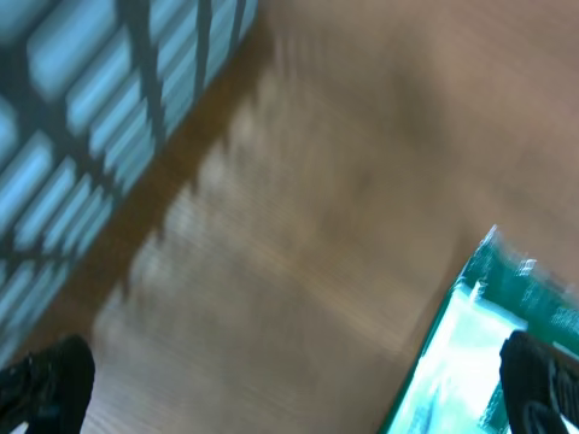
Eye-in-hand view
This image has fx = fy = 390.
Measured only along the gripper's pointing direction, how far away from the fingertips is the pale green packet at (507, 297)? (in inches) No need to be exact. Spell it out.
six inches

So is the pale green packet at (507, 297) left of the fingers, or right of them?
right

